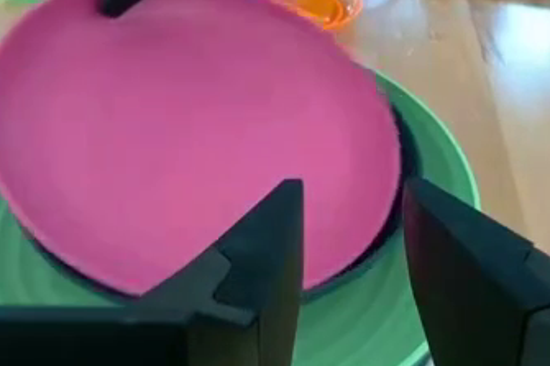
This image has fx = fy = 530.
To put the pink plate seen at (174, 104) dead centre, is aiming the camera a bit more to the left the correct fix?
yes

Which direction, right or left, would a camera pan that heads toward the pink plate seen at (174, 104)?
left

